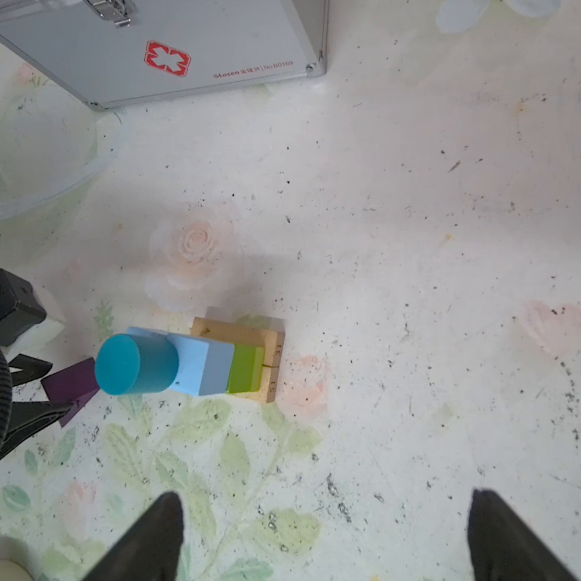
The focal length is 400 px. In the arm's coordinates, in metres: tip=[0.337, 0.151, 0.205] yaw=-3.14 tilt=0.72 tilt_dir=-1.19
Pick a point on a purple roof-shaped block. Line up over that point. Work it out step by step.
Purple roof-shaped block: pixel (67, 385)
Going straight down, the gripper lands at: (410, 420)
Error right in the picture ~ -0.285 m
Error up in the picture ~ 0.020 m
Picture right, in the arm's axes = (cos(yaw), sin(yaw)) = (cos(-3.14), sin(-3.14)) = (-1.000, -0.002)
Picture up, in the arm's axes = (-sin(yaw), cos(yaw)) = (0.002, -1.000)
Move = error right * picture right + error up * picture up = -0.285 * (-1.000, -0.002) + 0.020 * (0.002, -1.000) = (0.285, -0.019) m
Target = tip + move = (0.337, 0.151) + (0.285, -0.019) = (0.622, 0.132) m
Distance to move = sqrt(0.285**2 + (-0.019)**2) = 0.286 m
Lined up before the move (within 0.02 m)? 0.286 >= 0.02, so no
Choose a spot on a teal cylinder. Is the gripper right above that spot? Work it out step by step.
Teal cylinder: pixel (136, 364)
Going straight down, the gripper lands at: (410, 420)
Error right in the picture ~ -0.125 m
Error up in the picture ~ 0.034 m
Picture right, in the arm's axes = (cos(yaw), sin(yaw)) = (cos(-3.14), sin(-3.14)) = (-1.000, -0.002)
Picture up, in the arm's axes = (-sin(yaw), cos(yaw)) = (0.002, -1.000)
Move = error right * picture right + error up * picture up = -0.125 * (-1.000, -0.002) + 0.034 * (0.002, -1.000) = (0.125, -0.034) m
Target = tip + move = (0.337, 0.151) + (0.125, -0.034) = (0.462, 0.117) m
Distance to move = sqrt(0.125**2 + (-0.034)**2) = 0.130 m
Lined up (within 0.02 m)? 0.130 >= 0.02, so no
